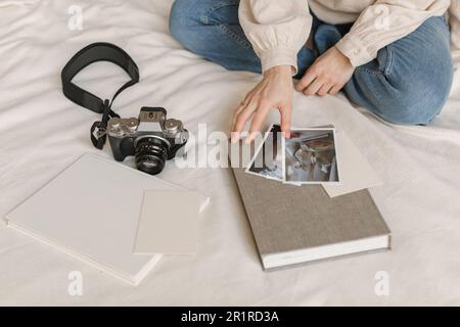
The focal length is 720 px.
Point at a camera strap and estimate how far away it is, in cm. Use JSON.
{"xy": [91, 98], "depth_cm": 127.2}
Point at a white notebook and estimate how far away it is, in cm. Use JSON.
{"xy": [92, 215], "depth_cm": 109.9}
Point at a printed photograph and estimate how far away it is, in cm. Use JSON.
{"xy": [311, 156], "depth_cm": 117.1}
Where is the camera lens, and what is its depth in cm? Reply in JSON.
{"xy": [150, 154], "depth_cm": 113.8}
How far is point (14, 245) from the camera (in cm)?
107.1
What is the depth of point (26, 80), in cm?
135.3
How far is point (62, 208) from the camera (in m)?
1.108
